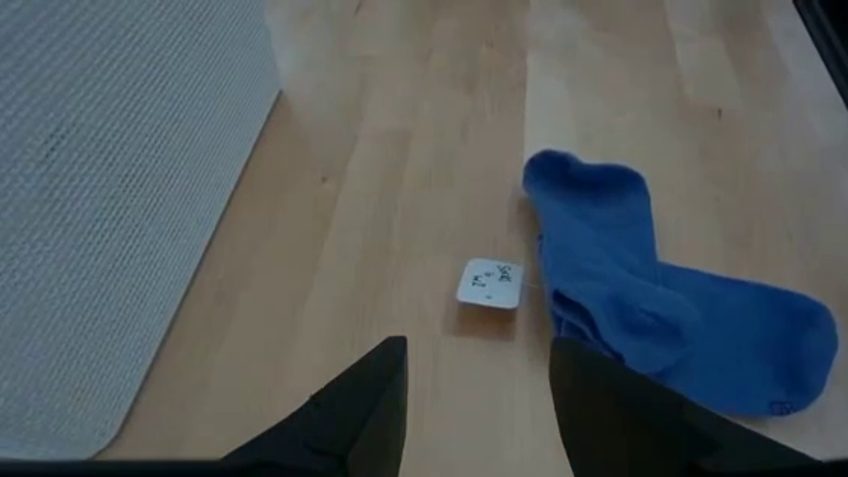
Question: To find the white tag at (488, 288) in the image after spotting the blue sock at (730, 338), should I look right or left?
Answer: Left.

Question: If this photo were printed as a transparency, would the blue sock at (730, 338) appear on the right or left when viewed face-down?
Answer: Left.

